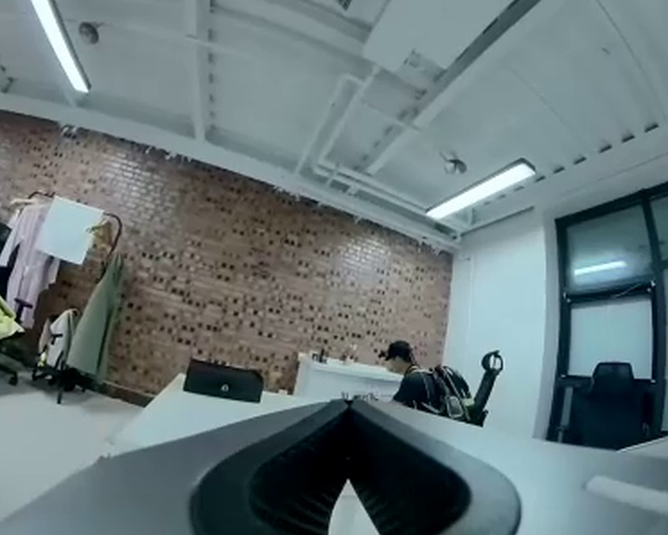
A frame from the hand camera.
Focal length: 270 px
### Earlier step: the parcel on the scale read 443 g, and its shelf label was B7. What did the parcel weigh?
443 g

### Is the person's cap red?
No, it's black

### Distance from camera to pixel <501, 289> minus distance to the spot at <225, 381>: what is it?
Roughly 1.92 metres

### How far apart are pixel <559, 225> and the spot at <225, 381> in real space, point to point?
Roughly 3.35 metres

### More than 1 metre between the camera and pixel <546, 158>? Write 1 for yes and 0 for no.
1

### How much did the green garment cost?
Can't tell from the photo

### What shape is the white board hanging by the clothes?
Roughly rectangular

